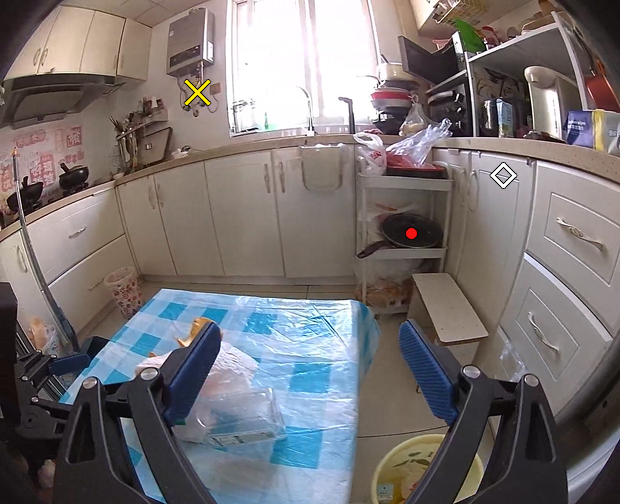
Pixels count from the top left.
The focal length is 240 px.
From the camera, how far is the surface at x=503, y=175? Approximately 447 mm
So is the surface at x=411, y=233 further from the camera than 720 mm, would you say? Yes
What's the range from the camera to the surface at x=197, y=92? Approximately 1291 mm
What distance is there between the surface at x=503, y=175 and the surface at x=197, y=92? Approximately 1875 mm
